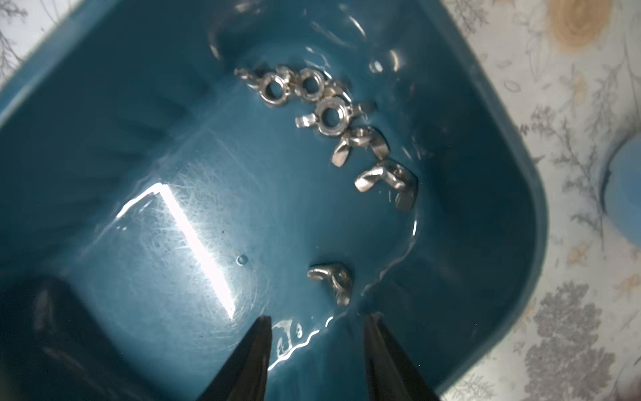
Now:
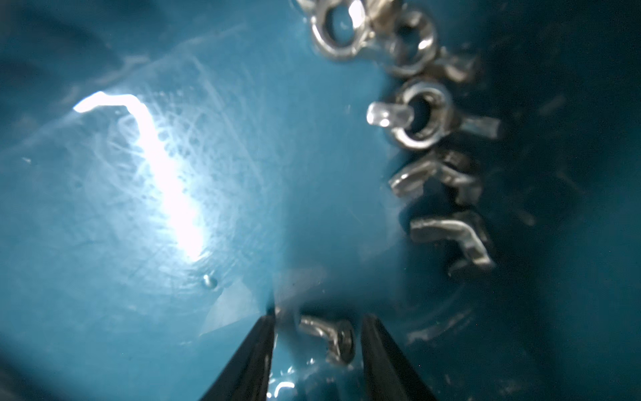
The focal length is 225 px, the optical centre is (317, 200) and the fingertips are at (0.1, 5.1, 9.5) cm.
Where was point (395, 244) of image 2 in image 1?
[350, 198]
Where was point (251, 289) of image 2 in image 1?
[269, 257]
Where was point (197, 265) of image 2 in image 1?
[232, 248]
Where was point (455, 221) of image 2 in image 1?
[377, 168]
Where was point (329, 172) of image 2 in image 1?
[295, 165]
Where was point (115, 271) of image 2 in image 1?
[184, 265]
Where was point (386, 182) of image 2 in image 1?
[330, 160]
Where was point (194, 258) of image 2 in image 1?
[229, 244]
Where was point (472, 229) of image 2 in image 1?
[387, 169]
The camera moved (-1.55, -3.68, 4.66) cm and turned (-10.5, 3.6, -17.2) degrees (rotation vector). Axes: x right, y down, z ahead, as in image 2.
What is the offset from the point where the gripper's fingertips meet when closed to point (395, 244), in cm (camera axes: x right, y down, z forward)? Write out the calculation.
In image 1: (350, 198)
Lens distortion: small
With the camera's turn undone = (350, 198) rotated by (10.5, -3.6, 17.2) degrees = (342, 165)
Shift in y = 165 - 244 = -79 px
Pixels from centre = 165 - 200 = -35 px
Depth = (focal length * move down - pixels from centre * move ahead) / shift = (225 * (-3.68) - (-35) * 4.66) / (-79) = (-828 - (-163.1)) / (-79) = -664.9 / (-79) = 8.4 cm
Right of the camera = (x - centre x) * depth / focal length = (395 - 317) * 8.4 / 225 = 2.9 cm
Down from the camera = (y - centre y) * depth / focal length = (244 - 200) * 8.4 / 225 = 1.6 cm
Offset = (right, down, depth) - fingertips = (2.9, 1.6, 8.4) - (0.1, 5.1, 9.5) = (2.8, -3.5, -1.1) cm
Between the fingers? no
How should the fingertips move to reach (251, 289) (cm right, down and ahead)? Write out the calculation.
In image 1: (269, 257)
Lens distortion: small
With the camera's turn undone = (269, 257) rotated by (10.5, -3.6, 17.2) degrees = (247, 197)
Shift in y = 197 - 289 = -92 px
Pixels from centre = 197 - 200 = -3 px
Depth = (focal length * move down - pixels from centre * move ahead) / shift = (225 * (-3.68) - (-3) * 4.66) / (-92) = (-828 - (-13.98)) / (-92) = -814.02 / (-92) = 8.8 cm
Right of the camera: about -2.6 cm
Down from the camera: about 3.2 cm
Offset = (right, down, depth) - fingertips = (-2.6, 3.2, 8.8) - (0.1, 5.1, 9.5) = (-2.7, -1.9, -0.7) cm
Between the fingers? no
